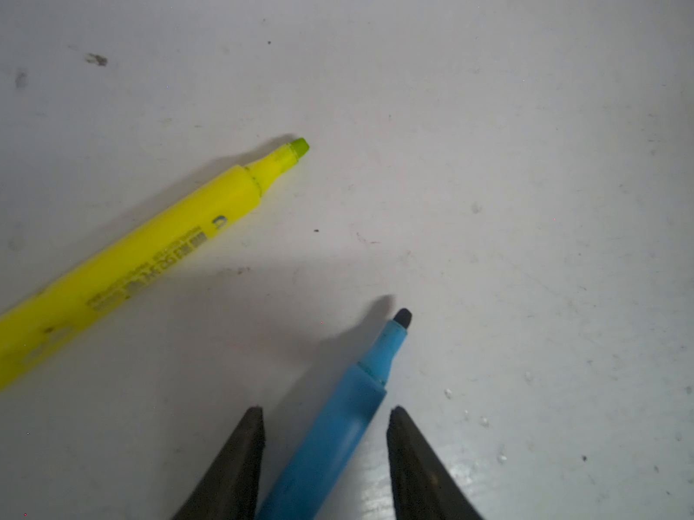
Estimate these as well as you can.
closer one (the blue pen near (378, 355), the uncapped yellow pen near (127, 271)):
The uncapped yellow pen
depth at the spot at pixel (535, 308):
0.133 m
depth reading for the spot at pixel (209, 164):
0.101 m
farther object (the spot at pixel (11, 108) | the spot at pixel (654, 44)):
The spot at pixel (654, 44)
